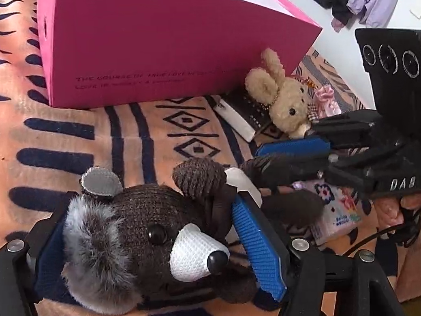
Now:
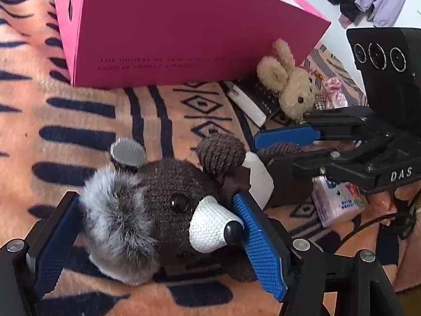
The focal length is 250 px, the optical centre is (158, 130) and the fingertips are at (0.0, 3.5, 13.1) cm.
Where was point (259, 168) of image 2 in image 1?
[246, 184]
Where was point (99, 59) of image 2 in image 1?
[76, 78]
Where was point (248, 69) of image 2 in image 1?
[236, 81]
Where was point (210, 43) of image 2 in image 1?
[193, 57]
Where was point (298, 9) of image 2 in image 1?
[288, 16]
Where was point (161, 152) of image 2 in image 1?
[141, 174]
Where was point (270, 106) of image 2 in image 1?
[259, 120]
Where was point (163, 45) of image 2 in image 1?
[143, 61]
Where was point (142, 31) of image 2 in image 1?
[119, 48]
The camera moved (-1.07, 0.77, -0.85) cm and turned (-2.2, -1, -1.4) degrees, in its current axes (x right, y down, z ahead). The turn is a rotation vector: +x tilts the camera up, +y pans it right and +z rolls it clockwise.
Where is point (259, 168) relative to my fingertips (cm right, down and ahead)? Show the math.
Same point in image 1: (246, 184)
Lens distortion: too large to triangulate
Depth ~ 14.1 cm
Right of the camera ~ 6.1 cm
Down from the camera ~ 2.3 cm
From the fingertips = (right, down, depth) - fingertips = (6.1, 2.3, 14.1) - (0.0, 3.5, 13.1) = (6.1, -1.2, 1.0) cm
Would closing now pinch that exact spot? no
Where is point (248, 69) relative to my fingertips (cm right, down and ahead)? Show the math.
Same point in image 1: (236, 81)
Lens distortion: small
Without the rotation = (236, 81) rotated by (2.2, 1, 1.4) degrees = (243, 73)
Parallax in x = 243 - 248 = -5 px, too small to triangulate
Depth ~ 25.5 cm
Right of the camera ~ 9.7 cm
Down from the camera ~ -6.6 cm
From the fingertips = (right, down, depth) - fingertips = (9.7, -6.6, 25.5) - (0.0, 3.5, 13.1) = (9.7, -10.1, 12.4) cm
Would closing now pinch that exact spot? no
